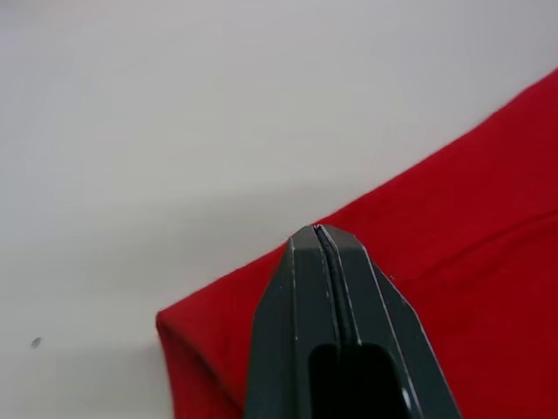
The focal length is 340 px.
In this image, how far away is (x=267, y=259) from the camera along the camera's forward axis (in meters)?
0.104

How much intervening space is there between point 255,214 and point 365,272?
2.31 inches

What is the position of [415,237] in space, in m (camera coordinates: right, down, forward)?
(0.043, 0.009, 0.108)

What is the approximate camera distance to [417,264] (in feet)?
0.336

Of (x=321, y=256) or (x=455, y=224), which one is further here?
(x=455, y=224)

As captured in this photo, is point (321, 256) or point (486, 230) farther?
point (486, 230)

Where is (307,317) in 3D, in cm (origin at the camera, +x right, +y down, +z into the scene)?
(0.5, 1.9, 5.9)

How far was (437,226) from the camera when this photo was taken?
0.359ft

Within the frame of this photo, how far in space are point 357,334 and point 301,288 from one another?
0.013 m

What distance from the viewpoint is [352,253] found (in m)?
0.071

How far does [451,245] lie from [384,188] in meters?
0.028

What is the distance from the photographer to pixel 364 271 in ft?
0.225

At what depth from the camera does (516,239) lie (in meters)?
0.102

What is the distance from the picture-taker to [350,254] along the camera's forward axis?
0.071 m

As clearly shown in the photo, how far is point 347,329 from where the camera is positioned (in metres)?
0.059

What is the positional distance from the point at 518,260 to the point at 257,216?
0.263ft

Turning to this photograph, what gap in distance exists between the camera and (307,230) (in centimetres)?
8.7

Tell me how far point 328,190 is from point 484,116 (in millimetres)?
66

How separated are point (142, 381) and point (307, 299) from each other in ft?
0.185

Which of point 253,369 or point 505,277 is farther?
point 505,277

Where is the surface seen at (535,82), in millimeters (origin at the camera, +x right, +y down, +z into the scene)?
(101, -50, 134)
